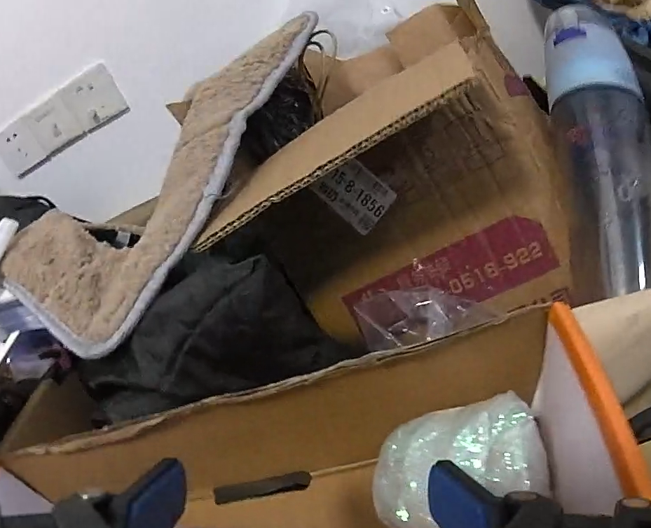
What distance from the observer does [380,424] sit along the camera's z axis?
221 millimetres

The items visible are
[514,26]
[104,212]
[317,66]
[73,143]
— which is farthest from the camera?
[104,212]

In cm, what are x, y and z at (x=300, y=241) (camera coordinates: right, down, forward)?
(-1.8, -1.7, 38.6)

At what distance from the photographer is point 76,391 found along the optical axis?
35.3 centimetres

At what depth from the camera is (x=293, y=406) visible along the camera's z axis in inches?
8.60

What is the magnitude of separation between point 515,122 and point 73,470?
345 mm

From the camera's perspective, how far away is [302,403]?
217 mm

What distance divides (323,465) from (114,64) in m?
0.669

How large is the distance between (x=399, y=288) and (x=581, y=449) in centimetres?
21.3

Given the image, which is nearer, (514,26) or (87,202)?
(514,26)

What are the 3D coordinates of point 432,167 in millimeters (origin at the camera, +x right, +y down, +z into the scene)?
(70, -66, 340)

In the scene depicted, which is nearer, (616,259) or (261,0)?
(616,259)

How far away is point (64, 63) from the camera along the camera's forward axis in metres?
0.679

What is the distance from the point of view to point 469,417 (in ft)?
0.573

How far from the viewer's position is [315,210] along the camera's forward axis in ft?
1.228

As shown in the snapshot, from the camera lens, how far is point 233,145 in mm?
346

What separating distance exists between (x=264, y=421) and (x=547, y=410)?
0.124 meters

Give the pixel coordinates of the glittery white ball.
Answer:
(464,459)
